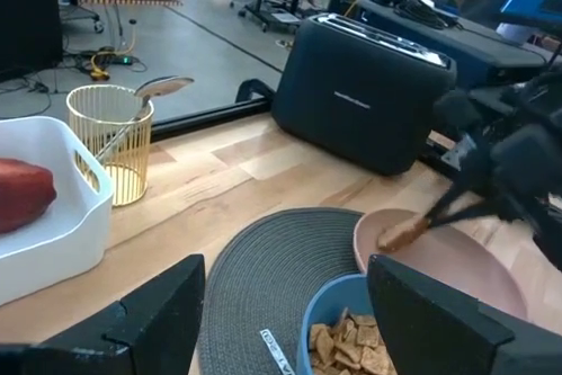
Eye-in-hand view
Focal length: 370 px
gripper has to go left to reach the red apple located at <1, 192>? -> Yes
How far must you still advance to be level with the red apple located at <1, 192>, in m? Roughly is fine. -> 0.18 metres
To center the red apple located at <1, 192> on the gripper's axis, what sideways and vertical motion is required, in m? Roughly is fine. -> 0.22 metres to the left, 0.03 metres down
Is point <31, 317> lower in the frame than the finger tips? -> Yes
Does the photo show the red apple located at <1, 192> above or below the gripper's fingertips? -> Above
